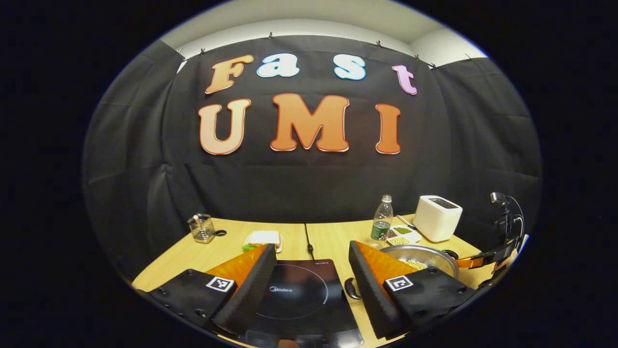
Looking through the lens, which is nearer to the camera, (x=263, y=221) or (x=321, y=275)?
(x=321, y=275)

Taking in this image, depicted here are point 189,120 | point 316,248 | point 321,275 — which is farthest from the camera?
point 189,120

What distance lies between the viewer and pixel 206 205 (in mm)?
746

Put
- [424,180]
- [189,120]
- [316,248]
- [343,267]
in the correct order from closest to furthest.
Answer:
1. [343,267]
2. [316,248]
3. [189,120]
4. [424,180]

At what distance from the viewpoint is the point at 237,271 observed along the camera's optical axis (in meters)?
0.082

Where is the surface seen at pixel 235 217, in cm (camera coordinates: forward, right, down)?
(74.3, -39.3, 25.9)

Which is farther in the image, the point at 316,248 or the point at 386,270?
the point at 316,248

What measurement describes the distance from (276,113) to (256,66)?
374 mm

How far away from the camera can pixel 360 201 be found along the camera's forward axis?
75.5 cm

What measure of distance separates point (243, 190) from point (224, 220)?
0.674ft

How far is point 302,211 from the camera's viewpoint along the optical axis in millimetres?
743

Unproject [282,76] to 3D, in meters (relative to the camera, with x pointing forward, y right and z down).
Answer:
(0.642, -0.134, -0.581)

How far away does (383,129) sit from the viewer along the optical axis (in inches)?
27.79

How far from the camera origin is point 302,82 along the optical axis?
0.658 m

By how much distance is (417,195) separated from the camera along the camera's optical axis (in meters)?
0.777

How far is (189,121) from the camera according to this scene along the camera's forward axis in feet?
2.059

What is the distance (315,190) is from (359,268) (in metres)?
0.635

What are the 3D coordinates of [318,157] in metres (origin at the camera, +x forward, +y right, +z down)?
(0.706, 0.048, -0.093)

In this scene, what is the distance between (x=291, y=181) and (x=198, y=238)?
19.89 inches

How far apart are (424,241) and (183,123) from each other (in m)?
1.361

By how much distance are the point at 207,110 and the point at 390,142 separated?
3.265 feet

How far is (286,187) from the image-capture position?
2.366 ft

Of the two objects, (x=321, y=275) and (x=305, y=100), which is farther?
(x=305, y=100)
